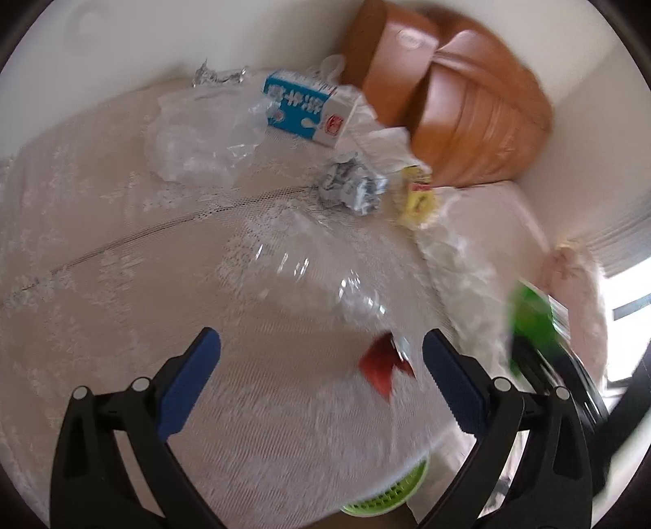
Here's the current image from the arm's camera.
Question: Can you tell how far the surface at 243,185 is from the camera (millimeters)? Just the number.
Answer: 227

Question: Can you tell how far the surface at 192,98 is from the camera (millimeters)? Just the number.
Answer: 201

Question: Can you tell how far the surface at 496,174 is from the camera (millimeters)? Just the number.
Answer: 899

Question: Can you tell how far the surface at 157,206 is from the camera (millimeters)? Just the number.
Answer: 193

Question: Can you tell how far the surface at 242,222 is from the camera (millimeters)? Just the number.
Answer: 214

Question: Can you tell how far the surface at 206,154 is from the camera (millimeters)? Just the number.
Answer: 187

